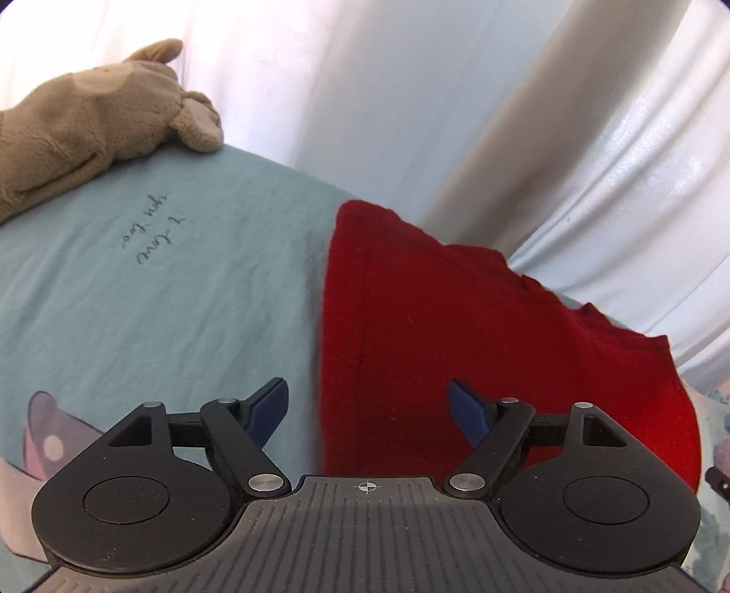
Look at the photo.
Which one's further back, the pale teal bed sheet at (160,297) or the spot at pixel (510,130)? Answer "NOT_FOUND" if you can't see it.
the spot at pixel (510,130)
